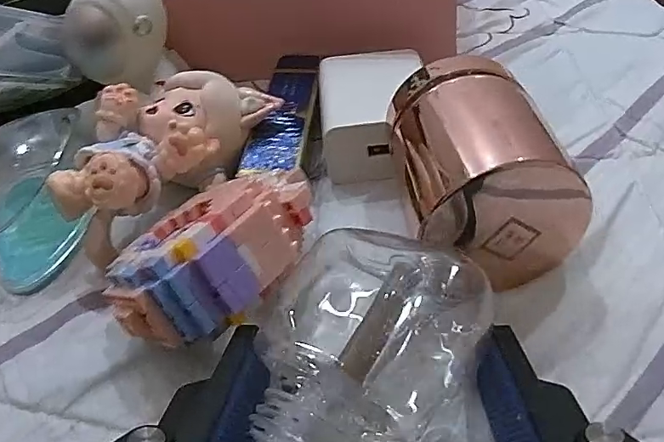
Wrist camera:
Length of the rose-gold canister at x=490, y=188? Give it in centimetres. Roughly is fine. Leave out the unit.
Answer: 6
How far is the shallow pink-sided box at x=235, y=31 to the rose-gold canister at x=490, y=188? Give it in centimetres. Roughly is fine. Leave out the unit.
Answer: 14
